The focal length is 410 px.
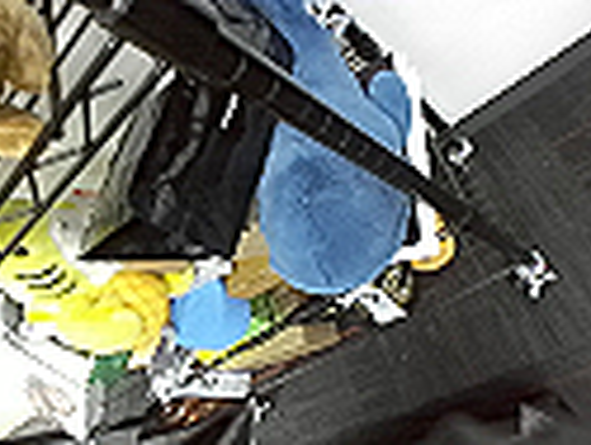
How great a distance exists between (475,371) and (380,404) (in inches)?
11.04

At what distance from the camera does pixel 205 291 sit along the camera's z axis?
666mm

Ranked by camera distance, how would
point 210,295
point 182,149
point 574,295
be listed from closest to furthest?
1. point 182,149
2. point 210,295
3. point 574,295

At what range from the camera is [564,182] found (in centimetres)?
93.2

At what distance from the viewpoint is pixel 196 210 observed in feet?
1.26

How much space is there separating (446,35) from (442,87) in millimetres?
117

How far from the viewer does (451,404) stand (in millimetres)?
994

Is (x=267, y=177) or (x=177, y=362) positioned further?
(x=177, y=362)

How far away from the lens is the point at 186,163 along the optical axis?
37.8 cm

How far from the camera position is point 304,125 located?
28.0cm

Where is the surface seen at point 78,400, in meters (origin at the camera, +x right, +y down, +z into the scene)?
(-0.374, 0.307, 0.735)

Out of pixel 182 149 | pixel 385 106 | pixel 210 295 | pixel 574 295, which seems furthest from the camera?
pixel 574 295

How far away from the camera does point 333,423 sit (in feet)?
3.90

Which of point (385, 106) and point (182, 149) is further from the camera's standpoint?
point (385, 106)

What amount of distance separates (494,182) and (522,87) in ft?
0.82

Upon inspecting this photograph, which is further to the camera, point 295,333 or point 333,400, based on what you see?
point 333,400

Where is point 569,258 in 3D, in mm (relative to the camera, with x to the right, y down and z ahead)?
(624, 81, 894)

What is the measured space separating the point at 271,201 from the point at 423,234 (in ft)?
0.56

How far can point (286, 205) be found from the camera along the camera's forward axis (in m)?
0.39

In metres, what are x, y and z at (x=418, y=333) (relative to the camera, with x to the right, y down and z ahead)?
(0.331, 0.299, 1.085)

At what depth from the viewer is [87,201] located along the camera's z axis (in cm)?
53.8

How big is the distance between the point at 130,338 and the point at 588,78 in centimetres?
111.9

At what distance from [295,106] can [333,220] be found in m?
0.14
